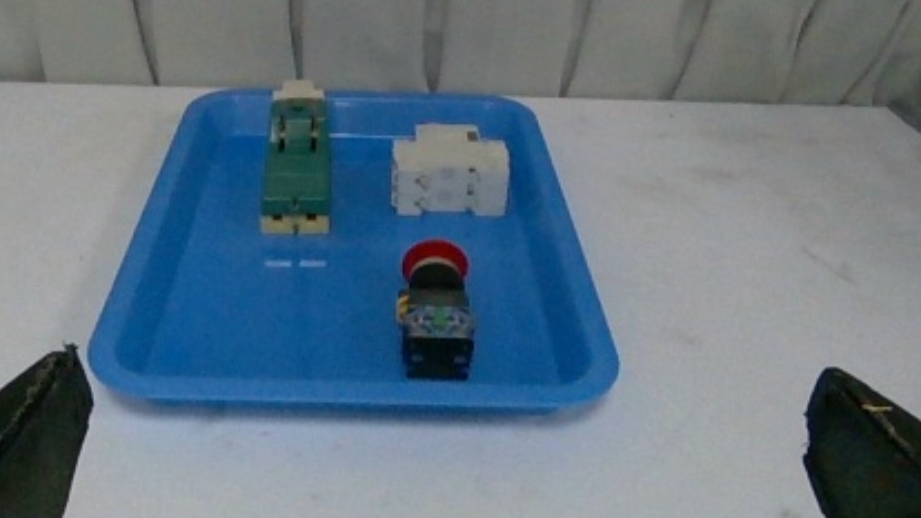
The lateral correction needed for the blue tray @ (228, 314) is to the left.
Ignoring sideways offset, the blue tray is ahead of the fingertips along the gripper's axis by 0.323 m.
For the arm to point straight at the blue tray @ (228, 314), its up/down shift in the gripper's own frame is 0.255 m down.
